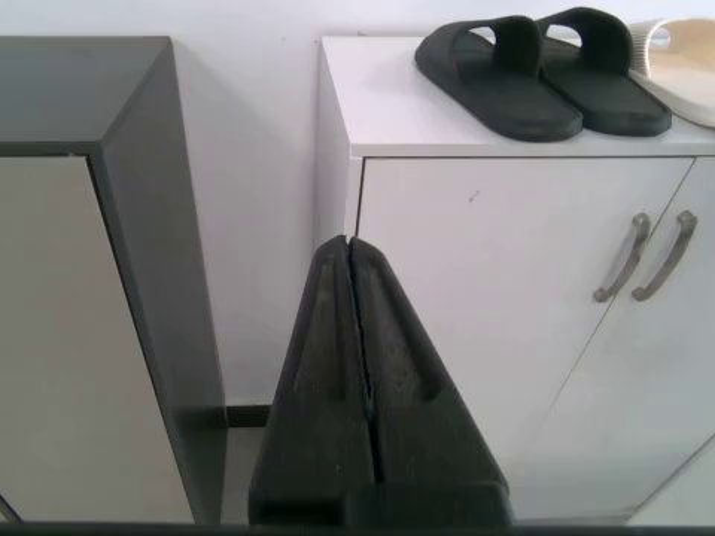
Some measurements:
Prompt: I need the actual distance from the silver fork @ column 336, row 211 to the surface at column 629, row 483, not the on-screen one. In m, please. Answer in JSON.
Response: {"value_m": null}

